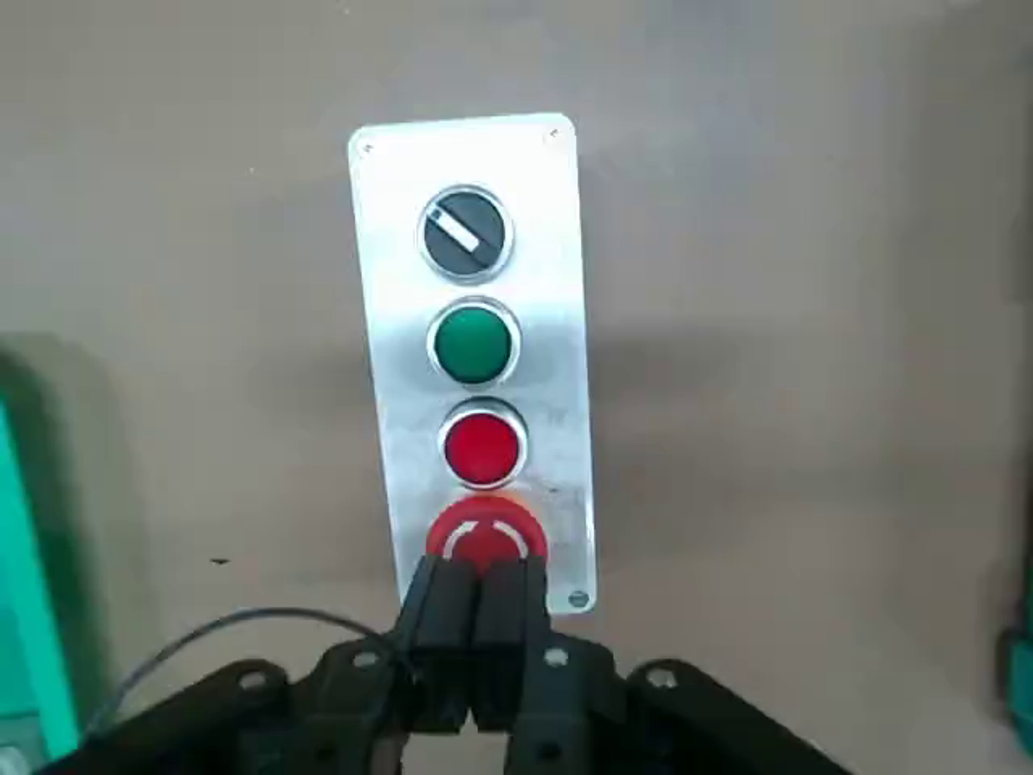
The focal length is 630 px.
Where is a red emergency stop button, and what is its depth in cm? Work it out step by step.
Pixel: (486, 528)
Edges: (428, 534), (543, 534)
Size in the image = 543 − 428 = 115 px
True size ≈ 3.6 cm
Distance = focal length × true size / size in the image = 630 × 3.6 / 115 = 19.7 cm
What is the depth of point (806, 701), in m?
0.30
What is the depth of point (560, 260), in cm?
19.6
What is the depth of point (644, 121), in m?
0.25
